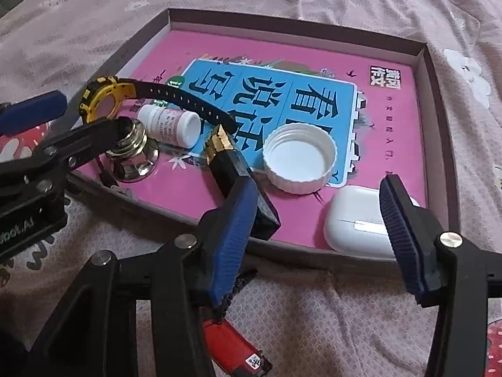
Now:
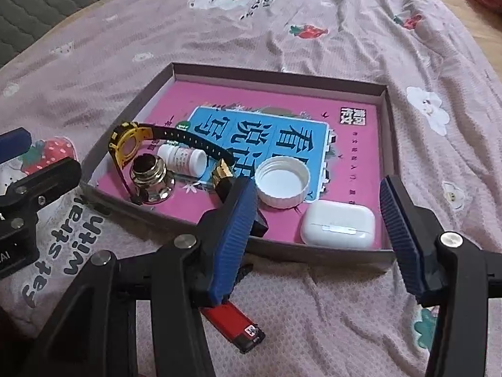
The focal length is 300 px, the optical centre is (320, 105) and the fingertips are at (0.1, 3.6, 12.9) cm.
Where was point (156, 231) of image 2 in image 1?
[132, 218]
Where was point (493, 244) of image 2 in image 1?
out of view
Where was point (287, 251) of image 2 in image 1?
[304, 256]
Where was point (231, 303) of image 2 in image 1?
[228, 322]
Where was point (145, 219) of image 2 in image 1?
[121, 205]
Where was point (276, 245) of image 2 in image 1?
[288, 250]
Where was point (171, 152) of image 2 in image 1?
[155, 114]
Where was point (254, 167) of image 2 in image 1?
[262, 136]
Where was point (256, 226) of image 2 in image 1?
[262, 222]
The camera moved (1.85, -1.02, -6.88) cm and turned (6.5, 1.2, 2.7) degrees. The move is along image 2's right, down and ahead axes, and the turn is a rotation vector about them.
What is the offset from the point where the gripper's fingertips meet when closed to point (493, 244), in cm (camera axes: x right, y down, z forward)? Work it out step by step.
Same point in image 1: out of view, so can't triangulate
Depth by eye ≈ 22.8 cm
Right of the camera ≈ 16.5 cm
Down from the camera ≈ 13.2 cm
Offset = (right, down, depth) − fingertips = (16.5, 13.2, 22.8) − (0.1, 3.6, 12.9) = (16.4, 9.6, 9.9) cm
Is that point where the fingertips would close? no
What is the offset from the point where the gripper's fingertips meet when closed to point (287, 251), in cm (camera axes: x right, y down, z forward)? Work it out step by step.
Same point in image 1: (304, 256)
Lens distortion: large, but it has little effect on this depth
Without the rotation = (304, 256) rotated by (-6.5, -1.2, -2.7) degrees = (305, 302)
Parallax in y = 302 − 251 = 51 px
Pixels from centre = 302 − 105 = 197 px
Depth = (focal length × move down − pixels from centre × move ahead) ÷ parallax = (300 × (-1.02) − 197 × (-6.88)) ÷ 51 = (-306 − (-1355.36)) ÷ 51 = 1049.36 ÷ 51 = 20.6 cm
Right of the camera ≈ -2.5 cm
Down from the camera ≈ 11.0 cm
Offset = (right, down, depth) − fingertips = (-2.5, 11.0, 20.6) − (0.1, 3.6, 12.9) = (-2.6, 7.4, 7.7) cm
Is that point where the fingertips would close? no
